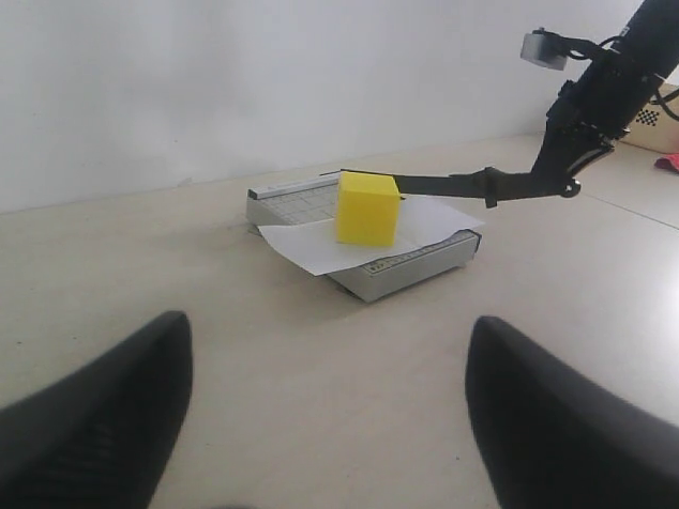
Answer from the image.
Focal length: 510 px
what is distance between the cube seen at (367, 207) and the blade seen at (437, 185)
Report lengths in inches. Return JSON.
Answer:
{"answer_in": 5.0}
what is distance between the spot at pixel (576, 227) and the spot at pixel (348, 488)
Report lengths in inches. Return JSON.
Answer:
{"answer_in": 22.4}
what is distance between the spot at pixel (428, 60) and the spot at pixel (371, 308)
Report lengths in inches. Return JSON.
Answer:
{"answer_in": 23.0}
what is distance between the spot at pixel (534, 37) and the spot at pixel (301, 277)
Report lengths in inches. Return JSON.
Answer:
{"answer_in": 13.3}
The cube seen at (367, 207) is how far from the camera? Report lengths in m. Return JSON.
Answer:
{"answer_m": 0.534}
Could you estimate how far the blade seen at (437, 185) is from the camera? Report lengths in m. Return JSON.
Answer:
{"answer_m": 0.620}
